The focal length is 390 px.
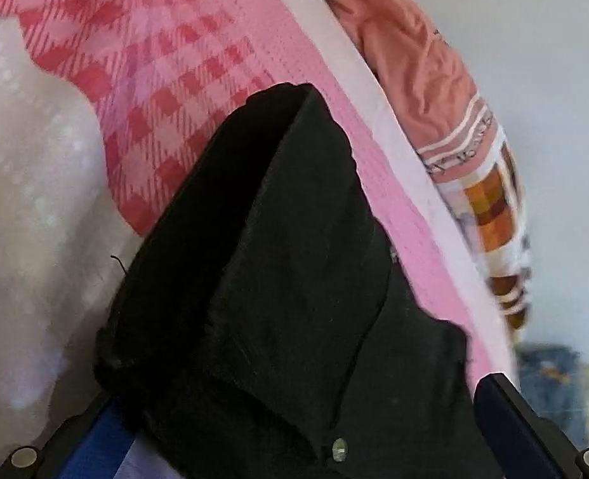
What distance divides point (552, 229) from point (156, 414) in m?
0.925

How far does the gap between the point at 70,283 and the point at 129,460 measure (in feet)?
0.175

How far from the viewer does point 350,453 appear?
15.2cm

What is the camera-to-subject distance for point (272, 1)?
0.971 feet

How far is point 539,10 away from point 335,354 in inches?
26.20

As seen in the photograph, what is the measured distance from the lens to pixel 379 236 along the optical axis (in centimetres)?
20.0

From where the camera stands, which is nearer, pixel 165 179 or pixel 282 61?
pixel 165 179

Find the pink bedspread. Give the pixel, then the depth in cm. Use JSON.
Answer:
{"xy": [181, 40], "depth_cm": 18.0}

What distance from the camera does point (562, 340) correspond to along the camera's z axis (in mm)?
1010

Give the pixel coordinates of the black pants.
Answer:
(296, 312)

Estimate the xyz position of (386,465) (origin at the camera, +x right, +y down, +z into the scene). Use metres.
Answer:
(0.048, 0.119, 0.177)

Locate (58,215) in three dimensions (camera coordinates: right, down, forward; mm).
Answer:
(-65, -7, 92)

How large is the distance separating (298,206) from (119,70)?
0.262 feet

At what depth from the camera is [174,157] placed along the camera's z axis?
0.505 ft

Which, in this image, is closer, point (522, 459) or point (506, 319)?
point (522, 459)

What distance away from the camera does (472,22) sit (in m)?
0.525

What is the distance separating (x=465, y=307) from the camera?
0.509m

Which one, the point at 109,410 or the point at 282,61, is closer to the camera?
the point at 109,410

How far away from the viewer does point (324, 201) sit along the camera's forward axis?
0.470 feet
